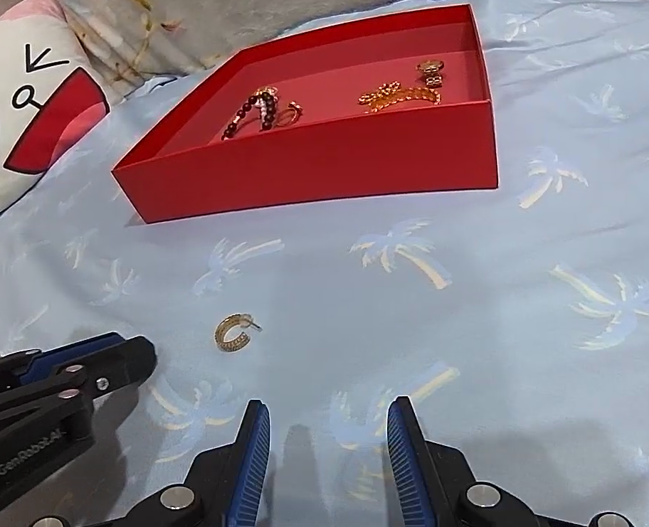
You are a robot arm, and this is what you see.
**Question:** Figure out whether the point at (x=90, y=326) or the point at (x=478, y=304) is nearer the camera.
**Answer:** the point at (x=478, y=304)

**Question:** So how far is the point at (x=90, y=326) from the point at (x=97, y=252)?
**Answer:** 8.8 cm

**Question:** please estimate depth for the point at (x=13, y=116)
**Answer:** 48.5 cm

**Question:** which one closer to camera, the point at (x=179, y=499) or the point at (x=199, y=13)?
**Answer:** the point at (x=179, y=499)

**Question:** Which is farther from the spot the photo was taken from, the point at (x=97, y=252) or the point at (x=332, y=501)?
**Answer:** the point at (x=97, y=252)

